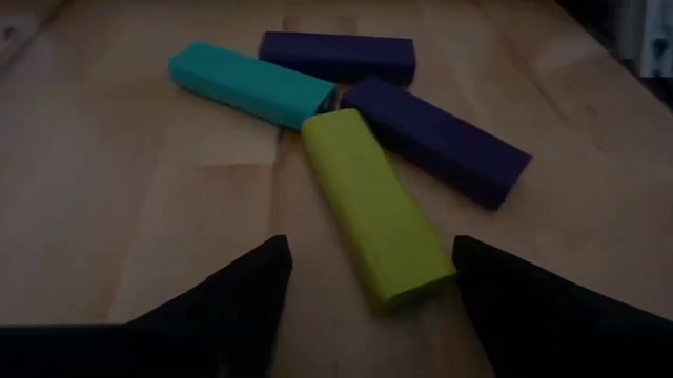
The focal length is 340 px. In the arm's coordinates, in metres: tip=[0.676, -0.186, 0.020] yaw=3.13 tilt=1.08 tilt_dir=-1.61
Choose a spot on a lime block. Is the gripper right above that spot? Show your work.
Lime block: at (374, 210)
Spot straight below the gripper: (370, 251)
Gap right in the picture ≈ 0.000 m
Gap up in the picture ≈ 0.006 m
Picture right, in the arm's axes = (cos(yaw), sin(yaw)) = (cos(3.13), sin(3.13)) = (-1.000, 0.012)
Picture up, in the arm's axes = (-sin(yaw), cos(yaw)) = (-0.012, -1.000)
Move = gap right × picture right + gap up × picture up = 0.000 × (-1.000, 0.012) + 0.006 × (-0.012, -1.000) = (0.000, -0.006) m
New position = tip + move = (0.676, -0.186) + (0.000, -0.006) = (0.676, -0.192) m
Distance to move = √(0.000² + (-0.006)²) = 0.006 m
Lined up (within 0.02 m)? 0.006 < 0.02, so yes
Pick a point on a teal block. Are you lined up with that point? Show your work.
Teal block: at (252, 85)
Spot straight below the gripper: (370, 251)
Gap right in the picture ≈ -0.047 m
Gap up in the picture ≈ 0.069 m
Picture right, in the arm's axes = (cos(yaw), sin(yaw)) = (cos(3.13), sin(3.13)) = (-1.000, 0.012)
Picture up, in the arm's axes = (-sin(yaw), cos(yaw)) = (-0.012, -1.000)
Move = gap right × picture right + gap up × picture up = -0.047 × (-1.000, 0.012) + 0.069 × (-0.012, -1.000) = (0.046, -0.070) m
New position = tip + move = (0.676, -0.186) + (0.046, -0.070) = (0.722, -0.256) m
Distance to move = √(0.046² + (-0.070)²) = 0.084 m
Lined up (within 0.02 m)? 0.084 ≥ 0.02, so no
